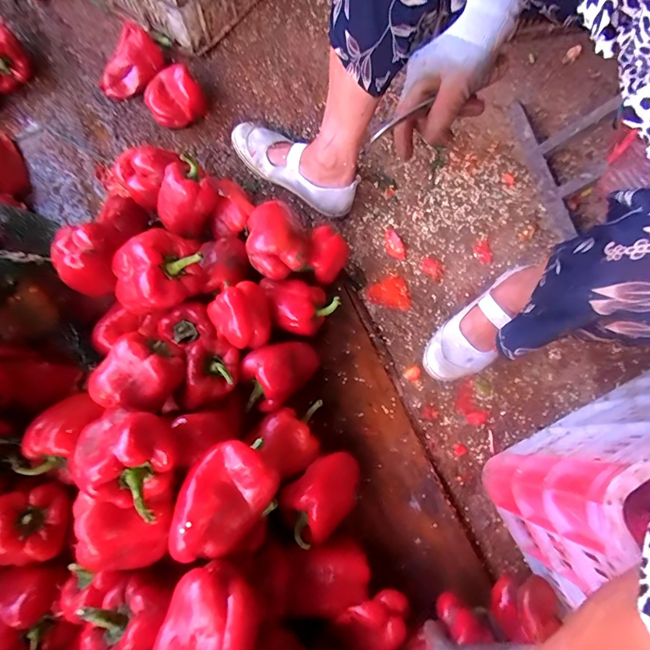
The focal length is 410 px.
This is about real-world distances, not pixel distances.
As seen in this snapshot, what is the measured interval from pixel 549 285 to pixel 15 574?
0.660m

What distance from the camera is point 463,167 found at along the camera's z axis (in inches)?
29.55

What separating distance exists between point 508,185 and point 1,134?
94.3cm

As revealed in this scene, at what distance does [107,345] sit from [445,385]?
515 mm

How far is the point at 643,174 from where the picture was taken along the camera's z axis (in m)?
0.522

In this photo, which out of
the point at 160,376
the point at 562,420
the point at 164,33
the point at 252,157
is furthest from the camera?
the point at 164,33

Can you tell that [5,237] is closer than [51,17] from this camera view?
Yes

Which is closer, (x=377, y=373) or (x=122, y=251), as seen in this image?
(x=122, y=251)

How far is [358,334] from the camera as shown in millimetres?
663

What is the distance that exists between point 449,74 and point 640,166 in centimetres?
32.0

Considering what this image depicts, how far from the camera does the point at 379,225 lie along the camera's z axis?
72.9cm

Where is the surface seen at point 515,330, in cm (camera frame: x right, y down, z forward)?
(18.7, 0.5, 40.3)

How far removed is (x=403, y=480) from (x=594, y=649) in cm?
31.9

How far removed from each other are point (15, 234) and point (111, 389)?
32.3cm

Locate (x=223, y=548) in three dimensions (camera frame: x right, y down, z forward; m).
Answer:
(-0.105, 0.233, 0.425)

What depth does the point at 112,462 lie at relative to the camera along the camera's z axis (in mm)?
386

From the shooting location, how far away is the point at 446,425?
2.100 ft

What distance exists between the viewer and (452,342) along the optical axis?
0.626m

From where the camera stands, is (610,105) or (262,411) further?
(610,105)

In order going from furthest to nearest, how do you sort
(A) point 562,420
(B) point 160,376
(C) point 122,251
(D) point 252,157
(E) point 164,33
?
(E) point 164,33
(D) point 252,157
(A) point 562,420
(C) point 122,251
(B) point 160,376

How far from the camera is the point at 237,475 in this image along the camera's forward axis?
435 millimetres

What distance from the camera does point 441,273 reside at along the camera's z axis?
701 millimetres

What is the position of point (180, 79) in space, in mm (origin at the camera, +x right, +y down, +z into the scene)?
(-258, -437, 728)
